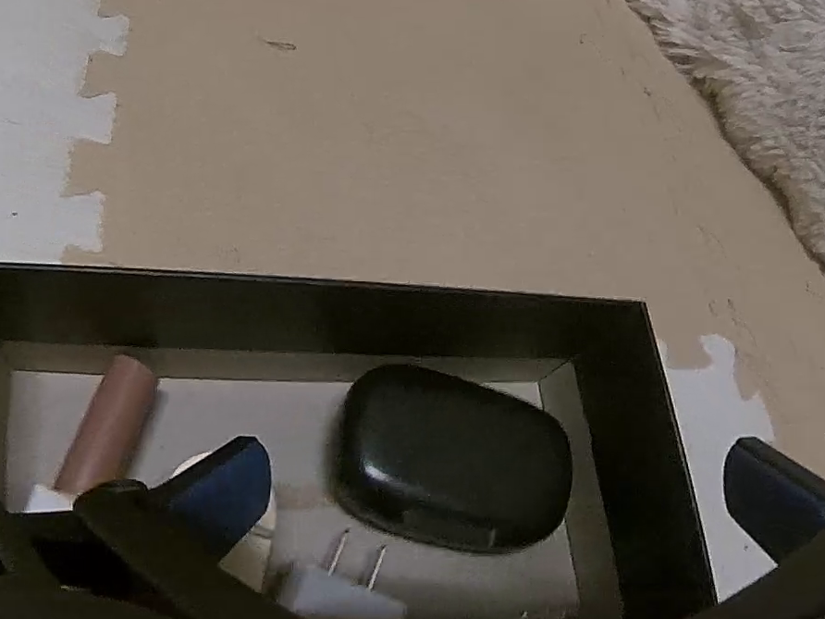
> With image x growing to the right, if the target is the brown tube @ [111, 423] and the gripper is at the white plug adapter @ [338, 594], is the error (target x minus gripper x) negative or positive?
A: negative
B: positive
A
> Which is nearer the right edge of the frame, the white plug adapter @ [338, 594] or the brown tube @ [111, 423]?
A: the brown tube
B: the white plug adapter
B
